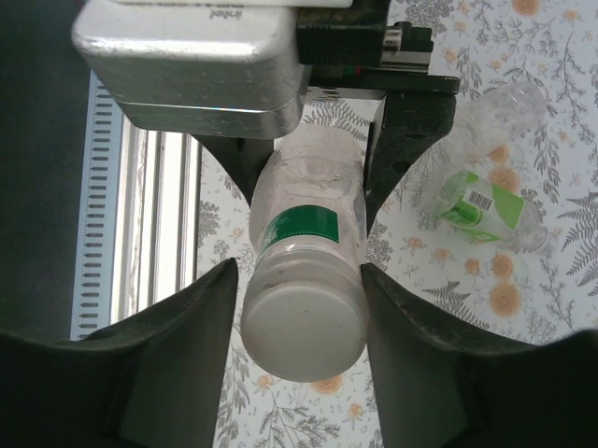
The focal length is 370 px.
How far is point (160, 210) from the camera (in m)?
0.423
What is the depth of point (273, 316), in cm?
10.8
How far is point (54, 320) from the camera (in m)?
0.397
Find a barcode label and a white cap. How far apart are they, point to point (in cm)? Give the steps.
Barcode label: at (482, 205), depth ≈ 39.9 cm
White cap: at (303, 327), depth ≈ 10.9 cm
Offset across the image ≈ 20.4 cm
Depth offset = 39.9 − 10.9 = 29.0 cm
Total distance = √(offset across the image² + depth offset²) = √(20.4² + 29.0²) = 35.5 cm
